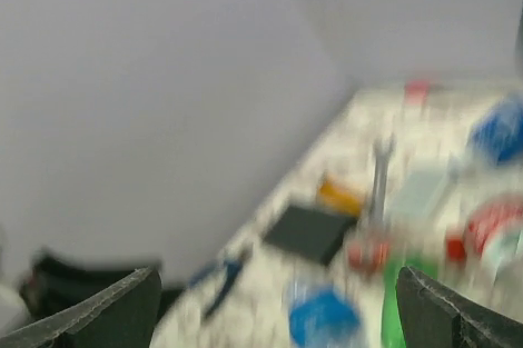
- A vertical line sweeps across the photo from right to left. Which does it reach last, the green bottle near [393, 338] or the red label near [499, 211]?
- the green bottle
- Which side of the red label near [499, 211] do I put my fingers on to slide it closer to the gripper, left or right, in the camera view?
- right
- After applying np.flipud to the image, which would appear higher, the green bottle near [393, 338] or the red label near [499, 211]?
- the green bottle
